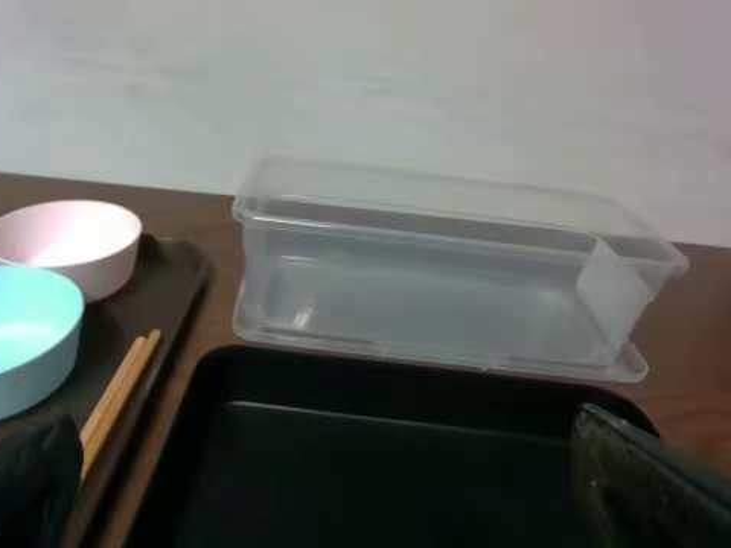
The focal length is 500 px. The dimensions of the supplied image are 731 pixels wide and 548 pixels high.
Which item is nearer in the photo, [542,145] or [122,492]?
[122,492]

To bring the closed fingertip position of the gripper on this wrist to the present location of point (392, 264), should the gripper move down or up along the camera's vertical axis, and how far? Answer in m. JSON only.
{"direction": "up", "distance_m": 0.043}

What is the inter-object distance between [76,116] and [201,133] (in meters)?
0.150

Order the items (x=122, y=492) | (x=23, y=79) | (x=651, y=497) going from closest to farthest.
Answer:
(x=651, y=497) < (x=122, y=492) < (x=23, y=79)

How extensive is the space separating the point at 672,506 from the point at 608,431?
16 millimetres

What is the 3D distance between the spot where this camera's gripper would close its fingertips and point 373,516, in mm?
190

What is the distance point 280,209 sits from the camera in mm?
429

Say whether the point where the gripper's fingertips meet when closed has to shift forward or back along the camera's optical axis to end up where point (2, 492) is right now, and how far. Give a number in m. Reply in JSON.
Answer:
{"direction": "back", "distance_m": 0.025}

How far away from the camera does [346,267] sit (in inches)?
17.70

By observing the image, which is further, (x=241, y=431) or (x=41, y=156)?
(x=41, y=156)

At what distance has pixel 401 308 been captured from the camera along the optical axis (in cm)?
42.8

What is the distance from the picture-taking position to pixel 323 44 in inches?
20.78

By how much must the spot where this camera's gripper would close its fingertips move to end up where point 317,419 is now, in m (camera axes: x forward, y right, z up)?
(0.215, -0.020, -0.057)

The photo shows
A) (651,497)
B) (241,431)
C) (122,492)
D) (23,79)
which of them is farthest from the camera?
(23,79)

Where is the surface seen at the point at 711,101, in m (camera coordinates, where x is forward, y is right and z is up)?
(0.581, 0.379, 0.190)

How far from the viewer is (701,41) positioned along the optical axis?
0.549 meters

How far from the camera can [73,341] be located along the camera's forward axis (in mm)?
288

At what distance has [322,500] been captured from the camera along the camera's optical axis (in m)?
0.262

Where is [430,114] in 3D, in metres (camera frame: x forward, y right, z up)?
(0.572, 0.072, 0.181)

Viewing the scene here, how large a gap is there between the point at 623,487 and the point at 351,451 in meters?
0.231

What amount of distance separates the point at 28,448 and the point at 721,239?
2.571 feet

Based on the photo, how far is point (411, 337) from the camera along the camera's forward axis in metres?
0.396

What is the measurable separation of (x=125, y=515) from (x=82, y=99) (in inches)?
19.37

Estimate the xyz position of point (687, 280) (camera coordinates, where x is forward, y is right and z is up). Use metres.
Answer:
(0.564, 0.343, -0.007)

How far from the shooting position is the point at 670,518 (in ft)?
0.229

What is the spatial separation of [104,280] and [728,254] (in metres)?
0.706
